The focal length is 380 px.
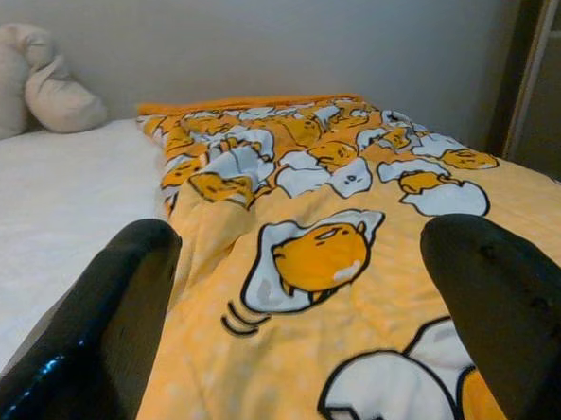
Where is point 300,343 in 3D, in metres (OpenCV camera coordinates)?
(0.017, 0.117, 0.338)

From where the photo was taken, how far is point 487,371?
8.3 cm

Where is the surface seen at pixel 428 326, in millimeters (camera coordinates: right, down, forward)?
(136, 108, 359)

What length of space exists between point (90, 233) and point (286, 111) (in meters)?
0.783

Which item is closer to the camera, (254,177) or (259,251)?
(259,251)

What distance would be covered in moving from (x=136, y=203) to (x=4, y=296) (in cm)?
26.0

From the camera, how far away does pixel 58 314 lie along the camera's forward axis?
0.209 ft

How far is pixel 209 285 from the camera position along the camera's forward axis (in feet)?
1.237

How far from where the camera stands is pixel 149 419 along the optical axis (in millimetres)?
264

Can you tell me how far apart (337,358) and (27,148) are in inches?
40.13

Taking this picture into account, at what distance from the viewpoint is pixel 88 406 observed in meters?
0.061

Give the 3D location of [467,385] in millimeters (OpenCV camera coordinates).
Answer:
(151, 142, 315)

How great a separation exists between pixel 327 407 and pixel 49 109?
3.746 ft

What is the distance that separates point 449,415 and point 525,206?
0.367 metres

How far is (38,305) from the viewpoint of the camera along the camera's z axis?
0.438 metres

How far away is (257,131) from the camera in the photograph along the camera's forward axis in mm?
823

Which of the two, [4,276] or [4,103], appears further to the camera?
[4,103]

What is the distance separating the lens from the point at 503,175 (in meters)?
0.662

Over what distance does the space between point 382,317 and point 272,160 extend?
477 millimetres

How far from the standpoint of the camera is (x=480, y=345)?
0.085 m

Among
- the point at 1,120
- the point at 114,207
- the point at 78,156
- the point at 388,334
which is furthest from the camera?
the point at 1,120

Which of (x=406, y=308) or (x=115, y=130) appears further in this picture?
(x=115, y=130)

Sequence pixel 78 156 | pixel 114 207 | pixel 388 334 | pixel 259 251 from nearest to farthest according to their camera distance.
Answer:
pixel 388 334, pixel 259 251, pixel 114 207, pixel 78 156
